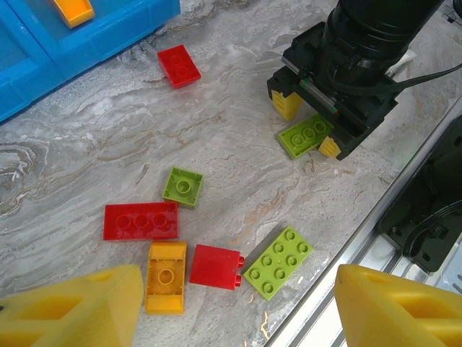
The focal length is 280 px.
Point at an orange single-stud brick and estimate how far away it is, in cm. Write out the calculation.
Pixel: (166, 276)
Edges: (163, 314), (167, 241)
Size in the image = sqrt((167 - 163)^2 + (314 - 241)^2) = 73 px
Real size: about 5.9 cm
Depth = focal length * real size / size in the image = 280 * 5.9 / 73 = 22.6 cm
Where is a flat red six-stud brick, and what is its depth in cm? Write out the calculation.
Pixel: (141, 220)
Edges: (103, 222), (178, 220)
Size in the image = sqrt((178 - 103)^2 + (222 - 220)^2) = 75 px
Real size: about 6.5 cm
Depth = focal length * real size / size in the image = 280 * 6.5 / 75 = 24.3 cm
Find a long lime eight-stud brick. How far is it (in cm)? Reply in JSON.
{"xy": [278, 262], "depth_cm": 25.4}
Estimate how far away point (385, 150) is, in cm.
32.7
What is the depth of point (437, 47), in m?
0.39
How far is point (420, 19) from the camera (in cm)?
16.5
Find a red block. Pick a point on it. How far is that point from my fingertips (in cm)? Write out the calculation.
Where the fingertips would meet: at (238, 280), depth: about 9.3 cm
Red block: at (215, 266), depth: about 23.7 cm
Ahead = object depth - fingertip depth = 23.7 - 9.3 = 14.4 cm
Right of the fingertips: about -1.7 cm
Down from the fingertips: about 4.2 cm
Total distance = sqrt(ahead^2 + right^2 + down^2) = sqrt(14.4^2 + (-1.7)^2 + 4.2^2) = 15.1 cm
